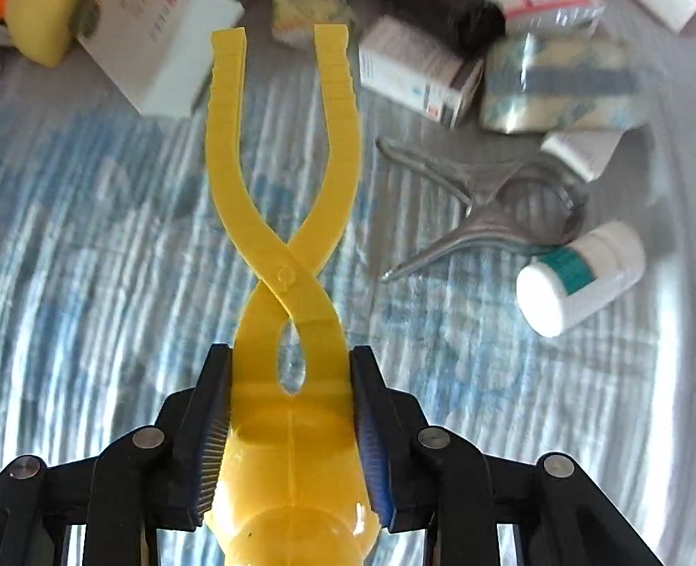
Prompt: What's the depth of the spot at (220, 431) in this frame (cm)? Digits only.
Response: 9.1

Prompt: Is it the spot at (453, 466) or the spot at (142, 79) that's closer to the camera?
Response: spot at (453, 466)

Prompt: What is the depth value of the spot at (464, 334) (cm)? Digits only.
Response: 19.2

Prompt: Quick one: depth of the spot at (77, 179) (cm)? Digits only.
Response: 20.9

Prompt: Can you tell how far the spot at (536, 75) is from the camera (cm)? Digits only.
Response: 17.4

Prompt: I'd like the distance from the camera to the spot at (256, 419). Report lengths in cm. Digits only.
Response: 10.3

